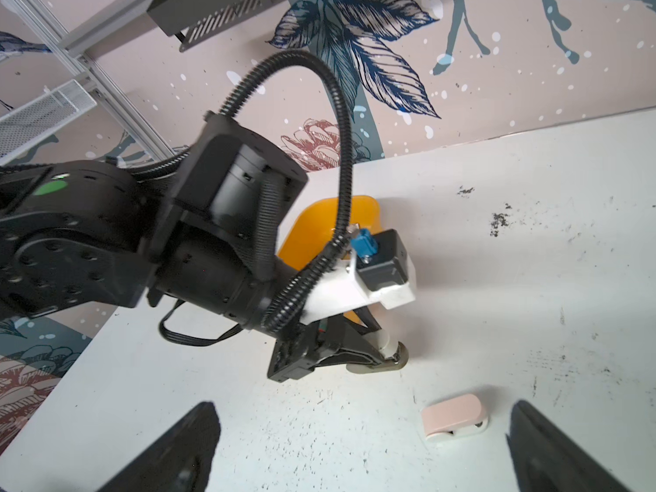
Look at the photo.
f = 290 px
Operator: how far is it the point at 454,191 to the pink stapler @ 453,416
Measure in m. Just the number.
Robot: 0.357
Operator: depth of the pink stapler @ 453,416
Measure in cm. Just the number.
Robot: 27.1
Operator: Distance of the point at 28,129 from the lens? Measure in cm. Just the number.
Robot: 65.6
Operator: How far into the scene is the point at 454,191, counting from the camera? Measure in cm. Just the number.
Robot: 50.7
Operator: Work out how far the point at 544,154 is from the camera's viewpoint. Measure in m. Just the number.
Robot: 0.464
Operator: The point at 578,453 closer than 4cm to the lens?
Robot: No
